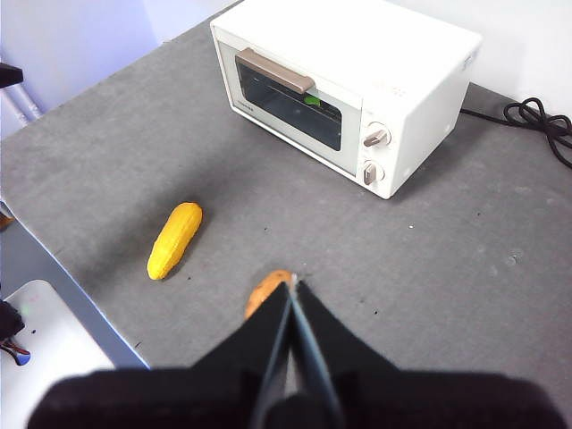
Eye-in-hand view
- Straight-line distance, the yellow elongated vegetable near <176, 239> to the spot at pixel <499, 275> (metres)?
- About 0.473m.
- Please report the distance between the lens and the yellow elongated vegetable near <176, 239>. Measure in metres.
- About 0.605m.
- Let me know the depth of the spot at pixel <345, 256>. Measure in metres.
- About 0.611m.
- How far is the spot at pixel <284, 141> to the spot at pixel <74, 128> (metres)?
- About 0.426m.
